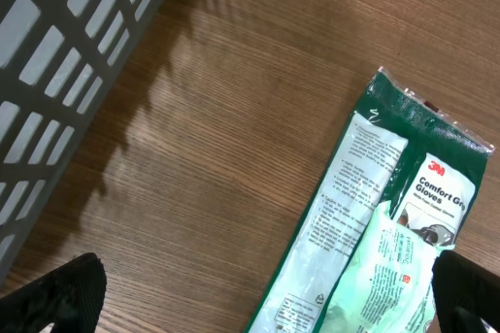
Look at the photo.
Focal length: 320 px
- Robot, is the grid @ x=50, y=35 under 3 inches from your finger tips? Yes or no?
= No
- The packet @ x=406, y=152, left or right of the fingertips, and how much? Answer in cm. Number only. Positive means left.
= -11.7
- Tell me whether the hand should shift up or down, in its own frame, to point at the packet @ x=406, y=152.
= down
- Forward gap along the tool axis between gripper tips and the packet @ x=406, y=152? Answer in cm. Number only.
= 17.4
